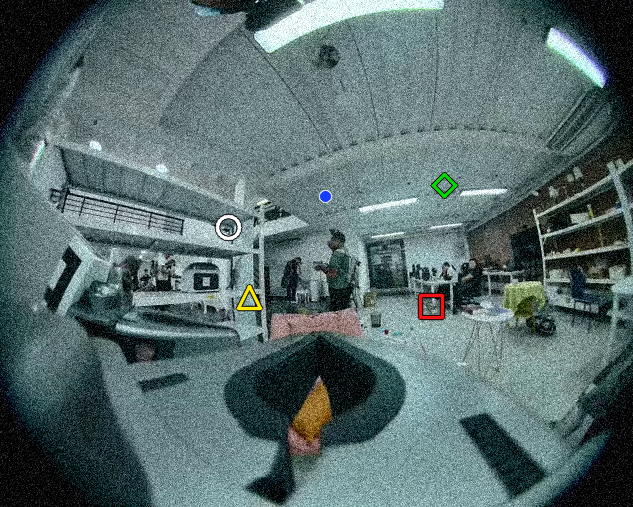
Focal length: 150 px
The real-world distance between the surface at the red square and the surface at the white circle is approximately 4.32 m.
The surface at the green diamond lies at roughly 2.51 m from the camera.
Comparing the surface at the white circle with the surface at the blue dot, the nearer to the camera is the surface at the white circle.
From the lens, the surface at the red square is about 2.93 m away.
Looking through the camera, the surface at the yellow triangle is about 1.81 m away.
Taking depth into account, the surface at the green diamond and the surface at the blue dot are 2.70 m apart.
